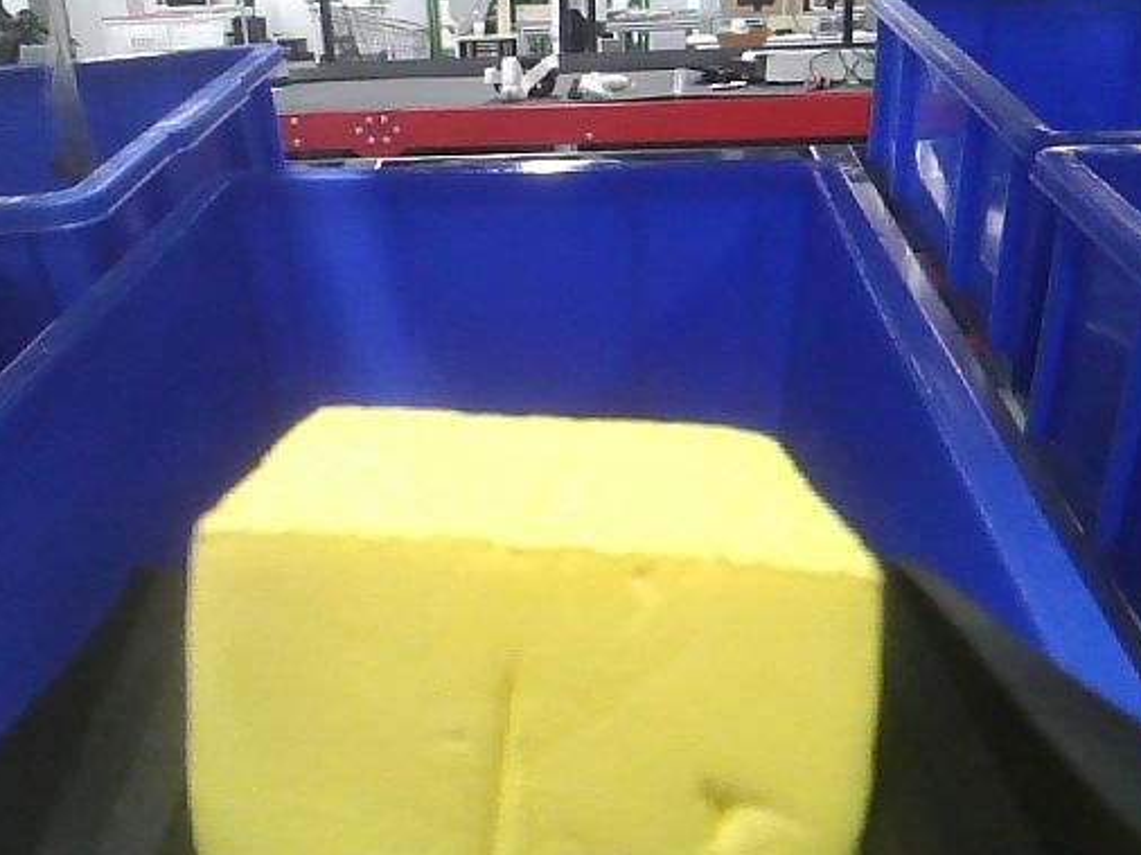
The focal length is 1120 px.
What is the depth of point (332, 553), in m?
0.08
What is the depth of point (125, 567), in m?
0.48
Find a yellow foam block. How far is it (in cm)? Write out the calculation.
Location: (519, 664)
Edge pixels: (190, 660), (878, 660)
Apparent span = 878 − 190 = 688 px
Physical span ≈ 5.0 cm
Depth = focal length × physical span / apparent span = 1120 × 5.0 / 688 = 8.1 cm
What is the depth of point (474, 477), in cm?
8.9
